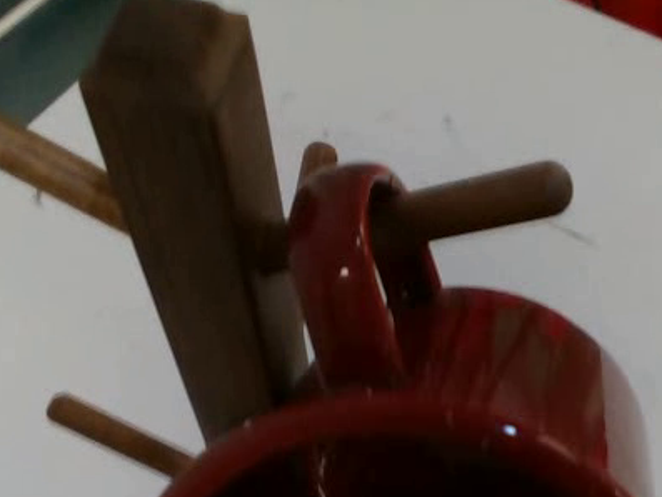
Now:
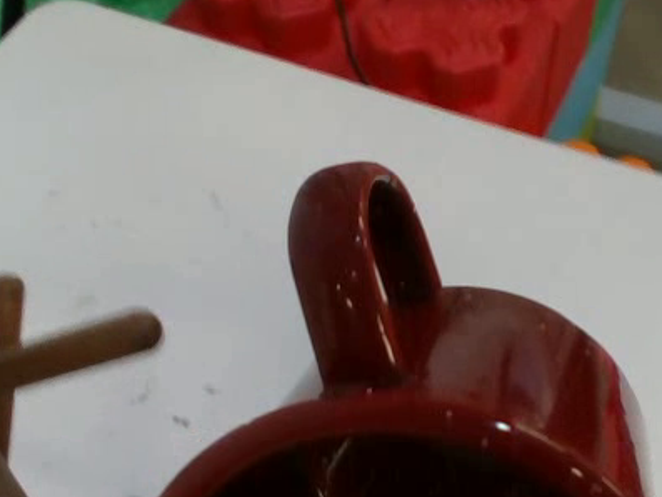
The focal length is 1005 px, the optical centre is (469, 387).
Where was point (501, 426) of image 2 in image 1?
moved
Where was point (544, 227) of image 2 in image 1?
out of view
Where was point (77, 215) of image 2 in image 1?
[311, 116]
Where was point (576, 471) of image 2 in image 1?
moved
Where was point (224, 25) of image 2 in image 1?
out of view
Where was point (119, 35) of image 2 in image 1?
out of view
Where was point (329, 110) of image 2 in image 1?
[574, 39]
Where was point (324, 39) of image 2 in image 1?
out of view
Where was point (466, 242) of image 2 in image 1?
out of view
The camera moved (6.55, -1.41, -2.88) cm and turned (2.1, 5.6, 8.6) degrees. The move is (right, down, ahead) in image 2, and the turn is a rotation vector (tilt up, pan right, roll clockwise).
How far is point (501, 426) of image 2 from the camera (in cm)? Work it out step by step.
Match in image 1: it moved, so can't triangulate
Depth by eye: about 13.1 cm
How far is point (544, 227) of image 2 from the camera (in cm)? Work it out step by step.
Match in image 1: out of view, so can't triangulate
Depth by eye: about 63.6 cm
